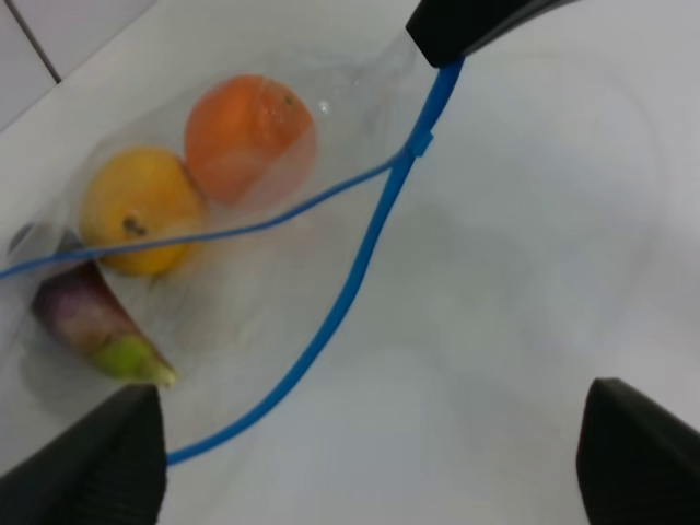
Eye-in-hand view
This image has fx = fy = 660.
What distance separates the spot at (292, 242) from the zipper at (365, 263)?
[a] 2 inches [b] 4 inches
[a] 2 inches

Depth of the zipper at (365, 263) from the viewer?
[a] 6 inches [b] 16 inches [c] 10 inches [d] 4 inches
[b] 16 inches

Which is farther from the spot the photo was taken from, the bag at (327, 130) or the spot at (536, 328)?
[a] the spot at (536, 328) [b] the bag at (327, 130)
[b] the bag at (327, 130)

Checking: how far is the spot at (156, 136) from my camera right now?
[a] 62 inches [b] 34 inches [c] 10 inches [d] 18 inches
[d] 18 inches

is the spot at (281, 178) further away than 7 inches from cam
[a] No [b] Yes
[b] Yes

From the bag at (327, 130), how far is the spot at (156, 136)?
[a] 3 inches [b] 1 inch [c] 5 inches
[c] 5 inches

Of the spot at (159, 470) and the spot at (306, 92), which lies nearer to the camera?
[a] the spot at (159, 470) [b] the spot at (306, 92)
[a] the spot at (159, 470)

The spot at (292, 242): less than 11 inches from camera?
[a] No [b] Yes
[a] No

